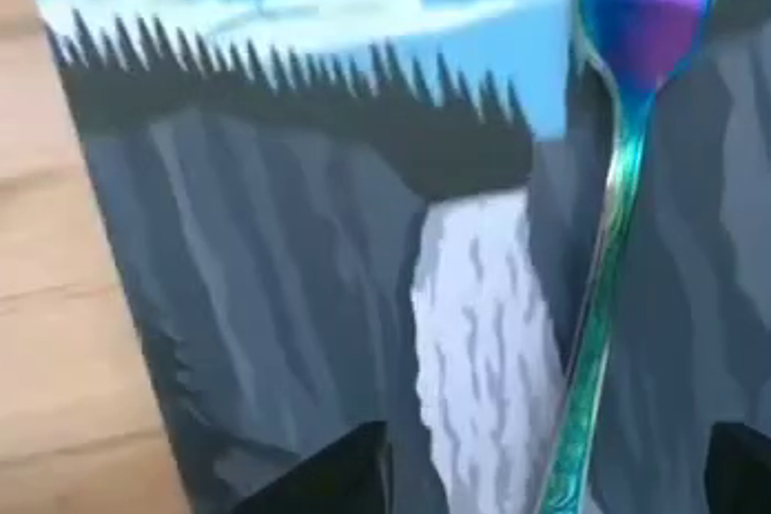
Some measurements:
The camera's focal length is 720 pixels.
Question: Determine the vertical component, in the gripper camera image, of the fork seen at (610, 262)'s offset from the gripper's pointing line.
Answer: up: 1.9 cm

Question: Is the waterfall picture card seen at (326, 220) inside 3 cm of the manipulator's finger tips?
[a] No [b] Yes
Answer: a

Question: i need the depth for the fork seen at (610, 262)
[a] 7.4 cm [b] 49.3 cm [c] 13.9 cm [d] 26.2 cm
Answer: c

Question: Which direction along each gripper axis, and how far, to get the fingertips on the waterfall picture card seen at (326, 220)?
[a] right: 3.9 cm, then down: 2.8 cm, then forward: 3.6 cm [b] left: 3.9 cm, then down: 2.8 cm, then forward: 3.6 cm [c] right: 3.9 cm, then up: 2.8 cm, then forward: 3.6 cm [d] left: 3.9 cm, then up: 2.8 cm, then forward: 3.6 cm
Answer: d

